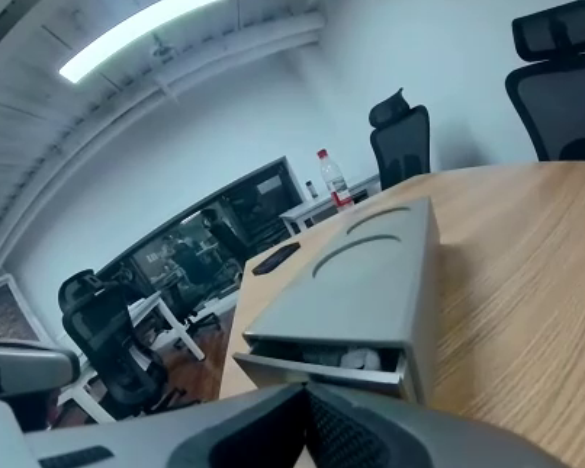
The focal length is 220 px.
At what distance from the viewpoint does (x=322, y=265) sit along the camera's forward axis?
0.207 m

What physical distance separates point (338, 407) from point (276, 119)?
2901 mm

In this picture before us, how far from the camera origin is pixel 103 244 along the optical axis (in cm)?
242.6

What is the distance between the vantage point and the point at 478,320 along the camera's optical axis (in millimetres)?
128

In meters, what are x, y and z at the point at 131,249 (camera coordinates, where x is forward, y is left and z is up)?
(2.536, 2.101, -0.121)

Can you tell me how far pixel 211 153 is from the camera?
2.533 m

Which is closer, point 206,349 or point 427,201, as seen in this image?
point 427,201

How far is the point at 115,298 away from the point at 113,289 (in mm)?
52

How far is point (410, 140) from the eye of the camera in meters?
1.213

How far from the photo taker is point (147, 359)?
1.031m

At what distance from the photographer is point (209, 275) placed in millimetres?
2824

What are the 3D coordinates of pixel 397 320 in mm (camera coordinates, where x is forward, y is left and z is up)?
(89, -49, -39)

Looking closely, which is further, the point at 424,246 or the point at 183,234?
the point at 183,234

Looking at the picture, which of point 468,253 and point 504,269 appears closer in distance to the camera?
point 504,269

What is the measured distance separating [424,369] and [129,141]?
3.283m

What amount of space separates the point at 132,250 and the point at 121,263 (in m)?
0.268

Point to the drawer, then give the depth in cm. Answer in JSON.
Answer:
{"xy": [318, 356], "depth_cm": 11.0}

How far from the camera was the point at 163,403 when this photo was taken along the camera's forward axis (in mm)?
1178
